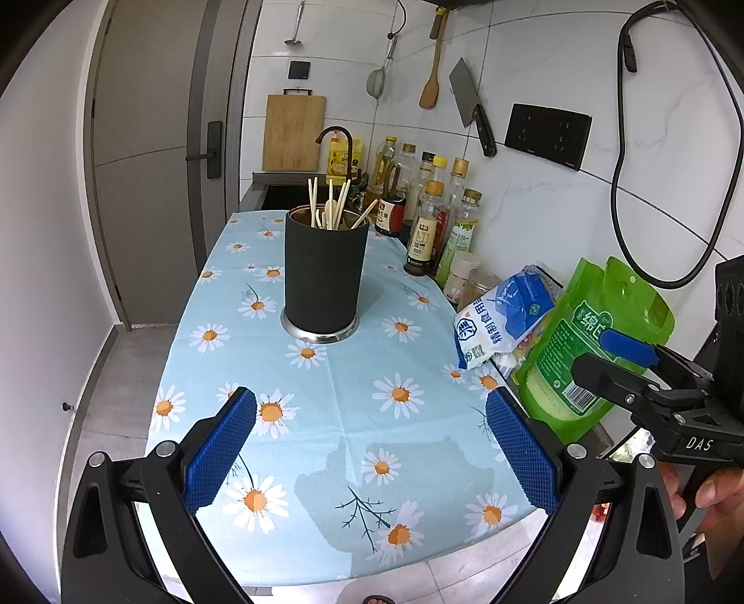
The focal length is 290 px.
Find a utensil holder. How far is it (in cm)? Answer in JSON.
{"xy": [324, 260], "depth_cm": 33.1}
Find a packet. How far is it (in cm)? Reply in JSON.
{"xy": [497, 321], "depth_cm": 40.6}
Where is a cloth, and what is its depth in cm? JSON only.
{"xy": [370, 462], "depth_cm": 26.4}
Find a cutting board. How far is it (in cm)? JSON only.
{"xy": [293, 128], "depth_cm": 104.0}
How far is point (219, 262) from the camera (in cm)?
53.1
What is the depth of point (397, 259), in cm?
64.8
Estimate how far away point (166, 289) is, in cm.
134.1
